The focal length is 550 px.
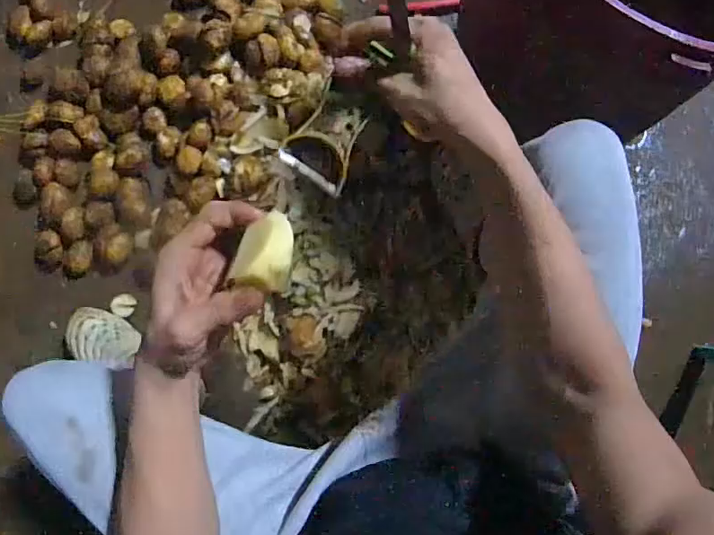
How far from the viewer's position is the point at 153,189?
0.99 meters

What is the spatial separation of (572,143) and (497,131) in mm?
107

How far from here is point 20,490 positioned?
979 millimetres

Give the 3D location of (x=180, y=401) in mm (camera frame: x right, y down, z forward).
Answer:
(-129, 105, 395)

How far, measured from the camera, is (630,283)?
45.3cm

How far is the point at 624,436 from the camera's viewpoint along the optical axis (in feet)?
1.06

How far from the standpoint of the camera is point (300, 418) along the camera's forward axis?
3.039ft

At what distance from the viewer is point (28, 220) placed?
98.0cm

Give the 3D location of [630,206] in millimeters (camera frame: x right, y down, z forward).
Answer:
(248, -43, 450)

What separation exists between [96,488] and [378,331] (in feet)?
1.70

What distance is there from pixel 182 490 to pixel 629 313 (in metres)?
0.41

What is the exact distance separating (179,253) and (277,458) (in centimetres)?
28.7

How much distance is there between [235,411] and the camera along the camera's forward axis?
3.176 feet

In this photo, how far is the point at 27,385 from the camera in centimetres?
44.4

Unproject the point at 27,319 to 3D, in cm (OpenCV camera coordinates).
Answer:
(-65.0, 12.6, 96.5)

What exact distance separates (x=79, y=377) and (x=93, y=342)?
1.514ft

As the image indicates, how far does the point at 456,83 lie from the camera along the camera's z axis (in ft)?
1.20
